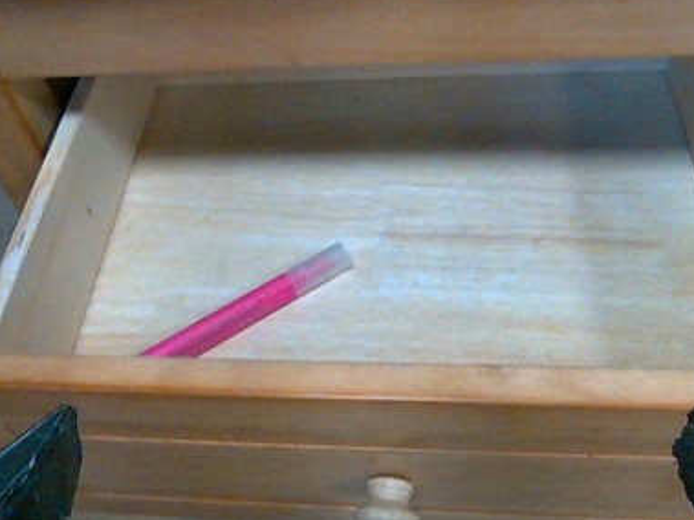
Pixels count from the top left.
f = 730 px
Compared with the pink marker at (248, 306), the open top drawer at (379, 396) sits to the right in the photo.
toward the open top drawer at (379, 396), the camera-relative depth direction for the pink marker at (248, 306): closer
Sliding the pink marker at (248, 306) over to the open top drawer at (379, 396) would move it in the image in this vertical direction: down.
